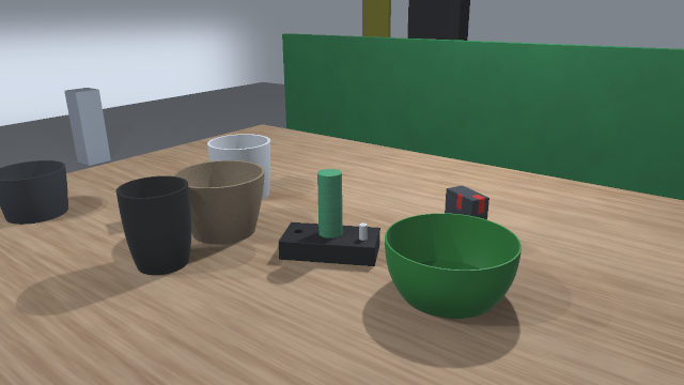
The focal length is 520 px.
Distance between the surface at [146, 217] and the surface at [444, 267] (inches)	12
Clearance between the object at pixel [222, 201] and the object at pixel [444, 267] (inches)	7
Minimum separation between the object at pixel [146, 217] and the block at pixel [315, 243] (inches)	4
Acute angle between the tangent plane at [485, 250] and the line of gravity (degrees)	16
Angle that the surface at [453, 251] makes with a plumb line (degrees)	23
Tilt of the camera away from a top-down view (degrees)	70
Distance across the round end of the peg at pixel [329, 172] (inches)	1
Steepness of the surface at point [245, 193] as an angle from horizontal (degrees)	82
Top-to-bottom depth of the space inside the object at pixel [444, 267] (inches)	2
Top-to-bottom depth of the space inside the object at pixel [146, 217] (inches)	3
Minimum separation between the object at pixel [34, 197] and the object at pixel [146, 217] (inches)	7
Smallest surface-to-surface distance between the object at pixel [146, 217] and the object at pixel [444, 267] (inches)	8
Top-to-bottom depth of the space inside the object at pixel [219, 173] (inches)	3
